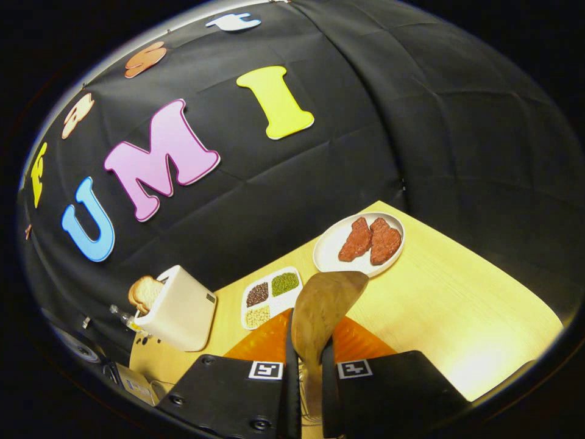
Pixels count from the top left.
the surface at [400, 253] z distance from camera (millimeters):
326
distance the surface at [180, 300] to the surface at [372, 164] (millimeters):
782
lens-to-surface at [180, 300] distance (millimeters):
371
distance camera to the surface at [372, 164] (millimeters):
674
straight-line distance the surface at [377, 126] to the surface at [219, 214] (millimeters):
679
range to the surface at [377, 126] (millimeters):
633
